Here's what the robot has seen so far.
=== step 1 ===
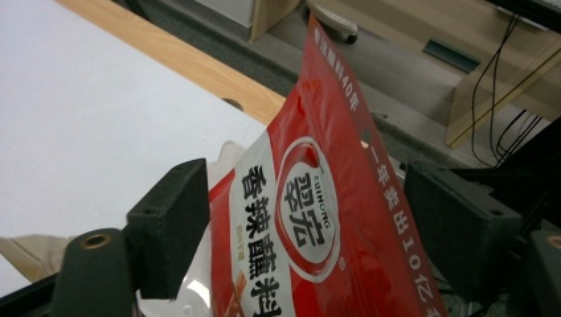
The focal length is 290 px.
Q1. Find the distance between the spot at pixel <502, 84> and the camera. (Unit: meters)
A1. approximately 1.119 m

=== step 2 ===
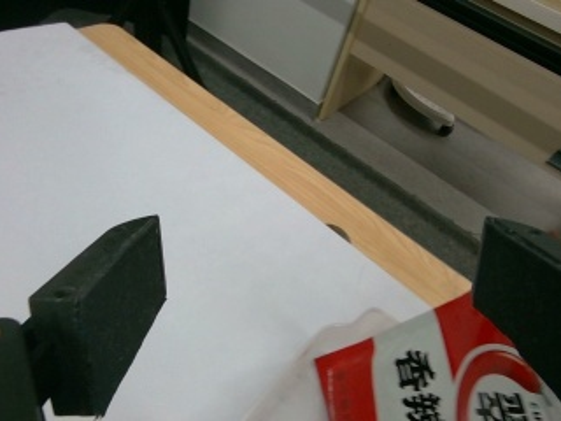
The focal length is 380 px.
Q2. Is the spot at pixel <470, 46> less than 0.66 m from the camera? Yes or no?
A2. no

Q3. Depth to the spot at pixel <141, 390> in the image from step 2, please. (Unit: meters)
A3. approximately 0.296 m

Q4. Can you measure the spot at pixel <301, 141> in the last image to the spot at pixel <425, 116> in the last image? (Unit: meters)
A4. approximately 0.738 m

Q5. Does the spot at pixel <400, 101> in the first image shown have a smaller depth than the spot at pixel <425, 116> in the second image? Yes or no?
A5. yes

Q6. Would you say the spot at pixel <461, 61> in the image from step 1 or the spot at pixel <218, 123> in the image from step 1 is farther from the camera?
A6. the spot at pixel <461, 61> in the image from step 1

